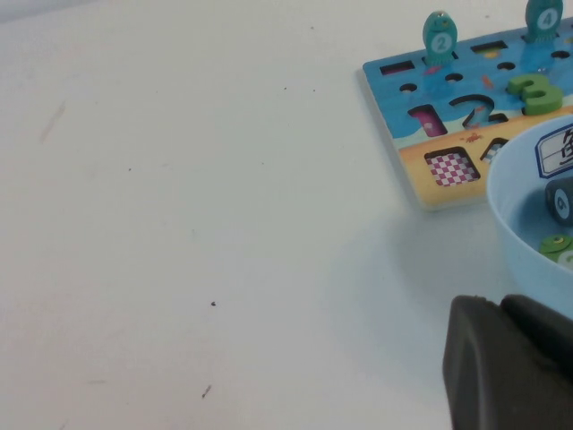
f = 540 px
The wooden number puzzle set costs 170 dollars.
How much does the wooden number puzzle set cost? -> 170 dollars
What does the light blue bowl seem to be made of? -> Smooth plastic, it seems
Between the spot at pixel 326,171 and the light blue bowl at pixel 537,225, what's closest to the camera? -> The light blue bowl at pixel 537,225.
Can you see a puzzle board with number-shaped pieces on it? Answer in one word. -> Yes
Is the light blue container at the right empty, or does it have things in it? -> It has things in it.
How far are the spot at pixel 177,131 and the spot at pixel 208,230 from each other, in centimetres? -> 12.4 cm.
